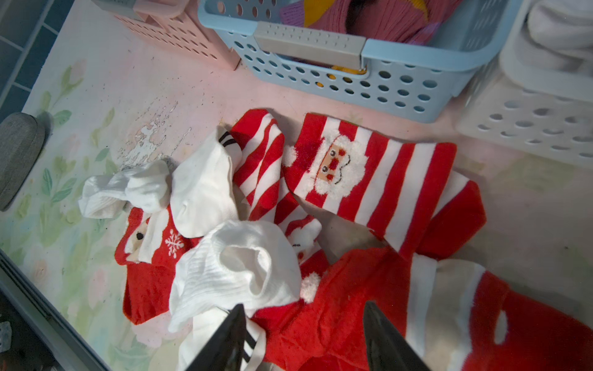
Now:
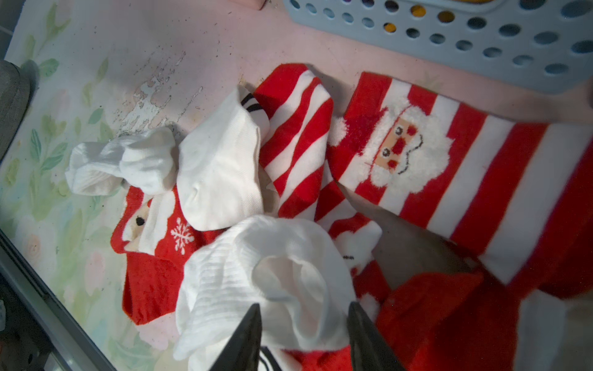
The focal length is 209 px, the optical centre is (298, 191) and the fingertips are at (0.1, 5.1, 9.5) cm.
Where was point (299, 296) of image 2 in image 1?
[256, 271]
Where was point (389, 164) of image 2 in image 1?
[327, 177]
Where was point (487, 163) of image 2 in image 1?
[388, 172]
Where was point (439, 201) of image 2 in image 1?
[360, 201]
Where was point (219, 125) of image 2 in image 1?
[203, 156]
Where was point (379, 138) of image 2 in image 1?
[319, 159]
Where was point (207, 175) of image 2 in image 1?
[193, 194]
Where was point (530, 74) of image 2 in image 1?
[409, 112]
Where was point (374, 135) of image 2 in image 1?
[316, 157]
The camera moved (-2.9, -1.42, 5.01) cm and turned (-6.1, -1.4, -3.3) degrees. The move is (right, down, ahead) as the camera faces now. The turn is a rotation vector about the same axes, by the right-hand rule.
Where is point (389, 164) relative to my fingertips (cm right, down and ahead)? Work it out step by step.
Same point in image 1: (327, 177)
Lens distortion: small
Without the rotation = (327, 177) rotated by (6.1, 1.4, 3.3) degrees = (334, 156)
Disparity in x = 334 − 389 = -55 px
Pixels from centre = 334 − 298 = 36 px
Depth = (focal length × move right − pixels from centre × move ahead) ÷ disparity = (209 × (-2.9) − 36 × 5.01) ÷ (-55) = (-606.1 − 180.36) ÷ (-55) = -786.46 ÷ (-55) = 14.3 cm
Right of the camera = (x − centre x) × depth ÷ focal length = (389 − 298) × 14.3 ÷ 209 = 6.2 cm
Down from the camera = (y − centre y) × depth ÷ focal length = (164 − 191) × 14.3 ÷ 209 = -1.8 cm
Offset = (right, down, depth) − fingertips = (6.2, -1.8, 14.3) − (0.1, 5.1, 9.5) = (6.1, -6.9, 4.8) cm
Between the fingers? no
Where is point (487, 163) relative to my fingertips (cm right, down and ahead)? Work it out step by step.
Same point in image 1: (388, 172)
Lens distortion: small
Without the rotation = (388, 172) rotated by (6.1, 1.4, 3.3) degrees = (397, 154)
Disparity in x = 397 − 487 = -90 px
Pixels from centre = 397 − 298 = 99 px
Depth = (focal length × move right − pixels from centre × move ahead) ÷ disparity = (209 × (-2.9) − 99 × 5.01) ÷ (-90) = (-606.1 − 495.99) ÷ (-90) = -1102.09 ÷ (-90) = 12.2 cm
Right of the camera = (x − centre x) × depth ÷ focal length = (487 − 298) × 12.2 ÷ 209 = 11.0 cm
Down from the camera = (y − centre y) × depth ÷ focal length = (163 − 191) × 12.2 ÷ 209 = -1.6 cm
Offset = (right, down, depth) − fingertips = (11.0, -1.6, 12.2) − (0.1, 5.1, 9.5) = (10.9, -6.7, 2.7) cm
Between the fingers? no
